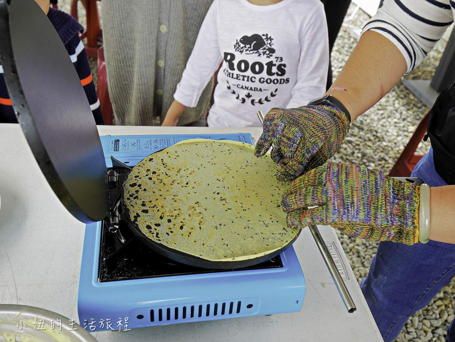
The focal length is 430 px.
the colorful knit glove at x=355, y=203 range from camera (inches) ... 24
Distance (the large flat griddle pan at x=190, y=257, the cooked crepe at x=209, y=200) (inches) ... 4
the metal rod at x=327, y=258 depth (inches) ... 24
